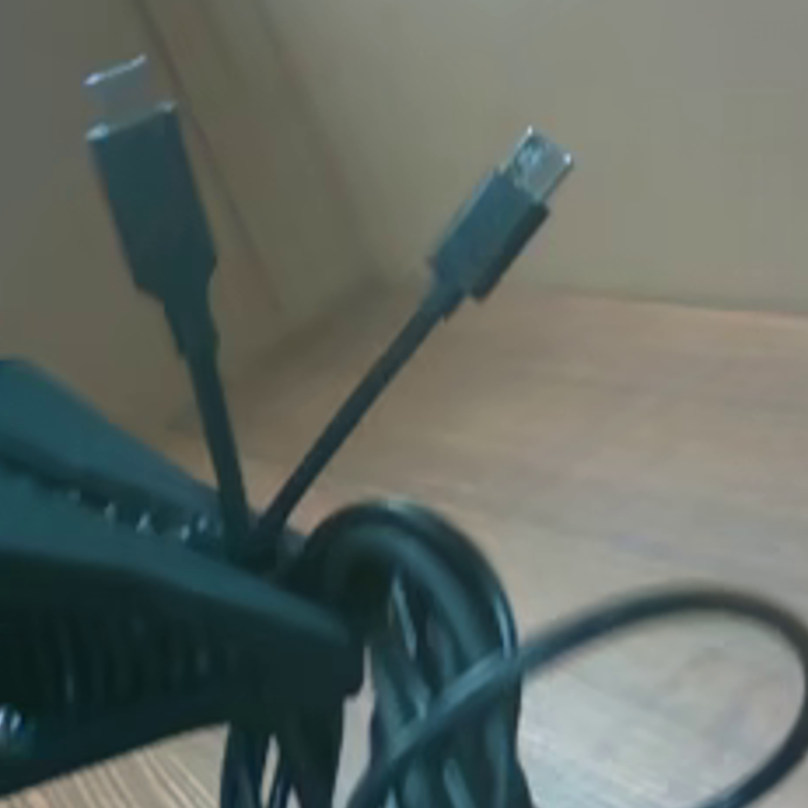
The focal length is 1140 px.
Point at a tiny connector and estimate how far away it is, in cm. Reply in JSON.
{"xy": [505, 211], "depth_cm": 15.4}
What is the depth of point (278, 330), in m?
1.12
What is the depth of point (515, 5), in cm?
80.4
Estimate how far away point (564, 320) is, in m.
0.91
